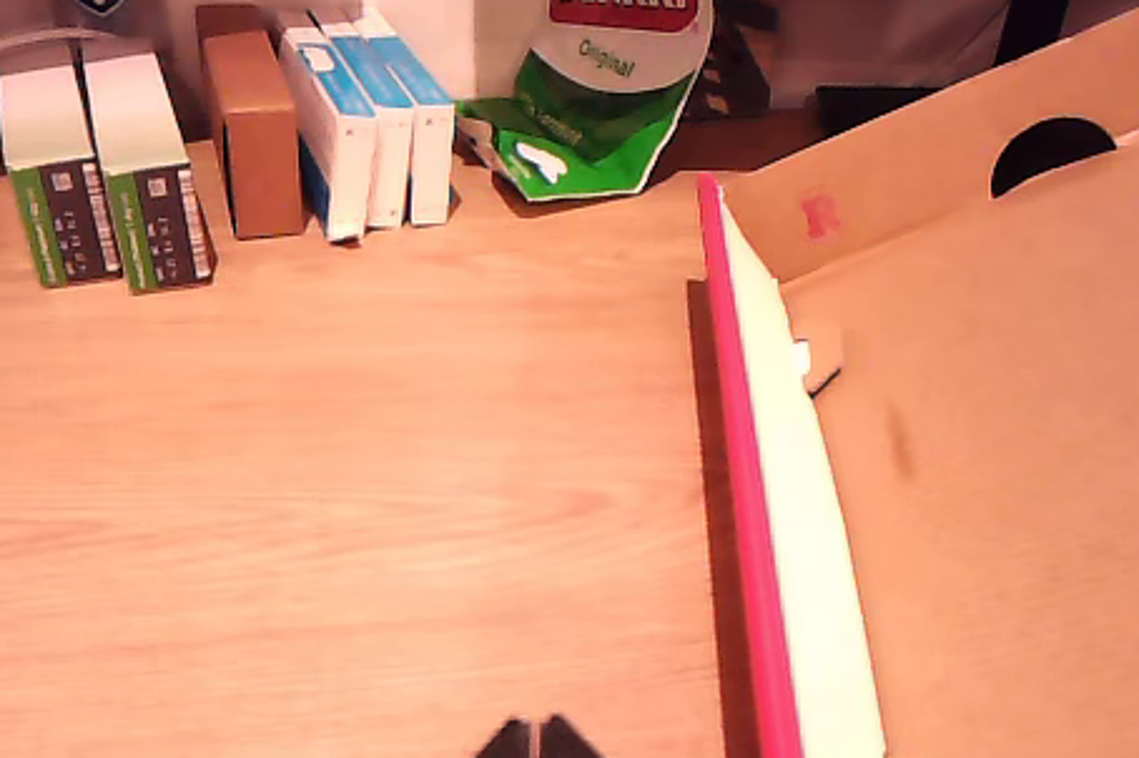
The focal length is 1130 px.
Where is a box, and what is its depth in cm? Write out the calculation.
Pixel: (159, 219)
Edges: (103, 178), (186, 159)
Apparent span = √((186 - 103)² + (178 - 159)²) = 85 px
True span ≈ 3.0 cm
Depth = focal length × true span / apparent span = 1130 × 3.0 / 85 = 39.9 cm
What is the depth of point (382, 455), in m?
0.366
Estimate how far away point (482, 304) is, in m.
0.442
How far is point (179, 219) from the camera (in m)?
0.432
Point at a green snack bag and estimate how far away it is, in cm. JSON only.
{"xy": [583, 126], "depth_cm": 54.1}
